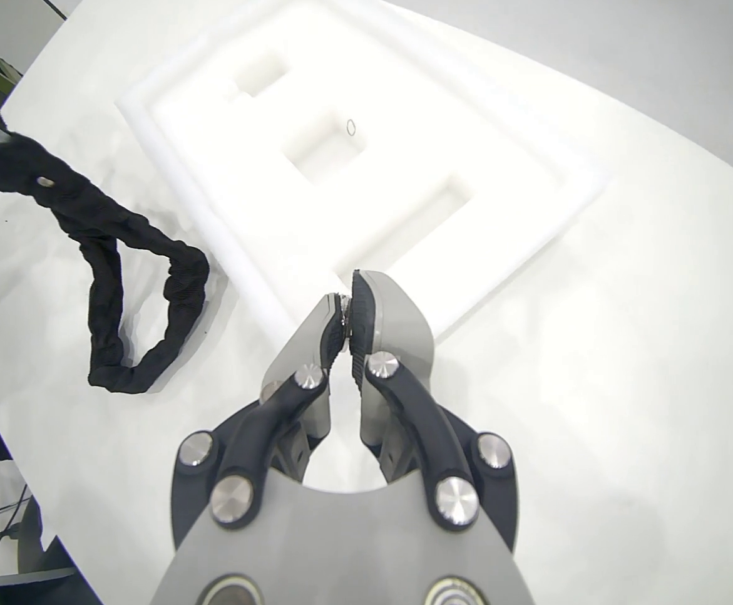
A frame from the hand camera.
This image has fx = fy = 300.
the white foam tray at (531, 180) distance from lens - 18.3 cm
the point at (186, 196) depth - 21.3 cm
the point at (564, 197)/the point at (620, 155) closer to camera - The point at (564, 197)
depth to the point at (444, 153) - 19.9 cm
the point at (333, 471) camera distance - 21.4 cm
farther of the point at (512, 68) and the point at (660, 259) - The point at (512, 68)
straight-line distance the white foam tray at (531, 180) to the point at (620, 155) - 8.7 cm
